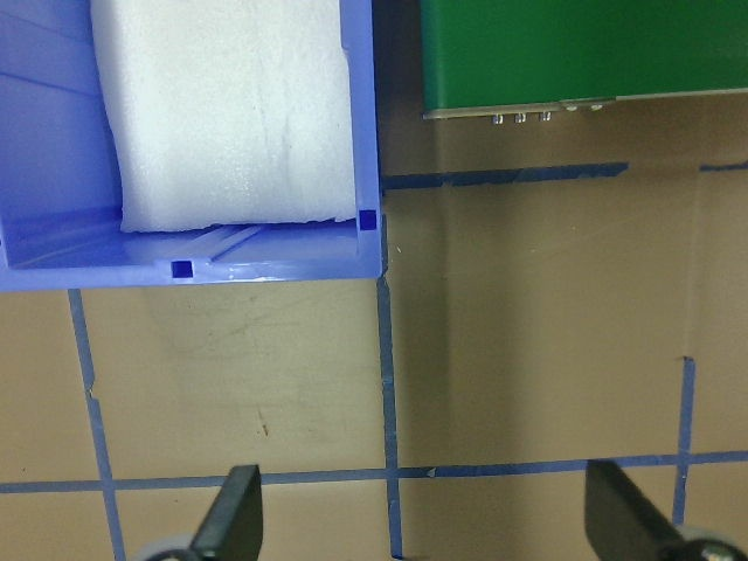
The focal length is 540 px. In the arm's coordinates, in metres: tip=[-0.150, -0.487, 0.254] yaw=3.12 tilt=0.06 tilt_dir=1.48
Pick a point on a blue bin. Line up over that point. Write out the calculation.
Blue bin: pixel (63, 240)
Where the gripper would land: (396, 298)
Error right in the image ≈ -0.198 m
Error up in the image ≈ 0.059 m
Image right, in the arm's axes = (cos(yaw), sin(yaw)) = (cos(3.12), sin(3.12)) = (-1.000, 0.022)
Image up, in the arm's axes = (-sin(yaw), cos(yaw)) = (-0.022, -1.000)
Move = error right × image right + error up × image up = -0.198 × (-1.000, 0.022) + 0.059 × (-0.022, -1.000) = (0.197, -0.063) m
Target = tip + move = (-0.150, -0.487) + (0.197, -0.063) = (0.047, -0.550) m
Distance to move = √(0.197² + (-0.063)²) = 0.207 m
Lined up before moving (within 0.02 m)? 0.207 ≥ 0.02, so no
